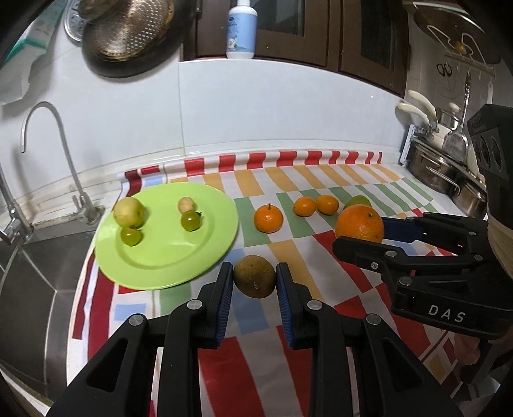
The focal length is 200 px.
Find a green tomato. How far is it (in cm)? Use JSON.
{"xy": [191, 219], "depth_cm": 25.8}
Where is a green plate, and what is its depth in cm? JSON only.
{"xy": [170, 255], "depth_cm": 23.2}
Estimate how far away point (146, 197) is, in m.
0.31
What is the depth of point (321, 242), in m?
0.27
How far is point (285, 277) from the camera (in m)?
0.10
